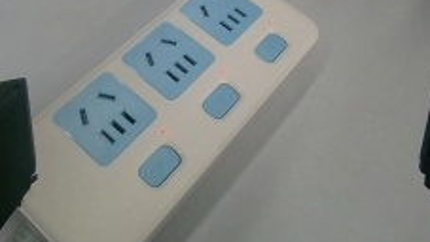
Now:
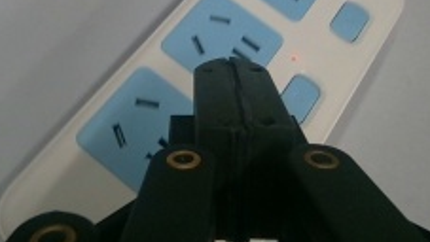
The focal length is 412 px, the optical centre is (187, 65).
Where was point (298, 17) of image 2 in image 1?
[229, 43]
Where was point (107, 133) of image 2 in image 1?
[75, 114]
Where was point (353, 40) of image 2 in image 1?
[271, 61]
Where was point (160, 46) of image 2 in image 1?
[121, 58]
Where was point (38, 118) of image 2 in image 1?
[33, 112]
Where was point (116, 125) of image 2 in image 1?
[82, 110]
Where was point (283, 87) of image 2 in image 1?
[211, 91]
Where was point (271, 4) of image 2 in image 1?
[210, 33]
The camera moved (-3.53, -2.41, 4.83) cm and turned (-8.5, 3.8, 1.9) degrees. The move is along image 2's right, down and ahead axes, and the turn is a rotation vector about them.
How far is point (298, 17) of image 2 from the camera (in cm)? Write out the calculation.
Match in image 1: (229, 43)
Lens distortion: small
With the camera's turn undone = (229, 43) rotated by (8.5, -3.8, -1.9) degrees = (200, -20)
Shift in x = 200 - 298 = -98 px
Pixels from centre = 200 - 187 = 13 px
Depth = (focal length * move right - pixels from centre * move ahead) / shift = (412 * (-3.53) - 13 * 4.83) / (-98) = (-1454.36 - 62.79) / (-98) = -1517.15 / (-98) = 15.5 cm
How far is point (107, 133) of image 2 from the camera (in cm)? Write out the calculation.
Match in image 1: (75, 114)
Lens distortion: small
With the camera's turn undone = (75, 114) rotated by (8.5, -3.8, -1.9) degrees = (47, 57)
Shift in y = 57 - 133 = -76 px
Pixels from centre = 57 - 65 = -8 px
Depth = (focal length * move down - pixels from centre * move ahead) / shift = (412 * (-2.41) - (-8) * 4.83) / (-76) = (-992.92 - (-38.64)) / (-76) = -954.28 / (-76) = 12.6 cm
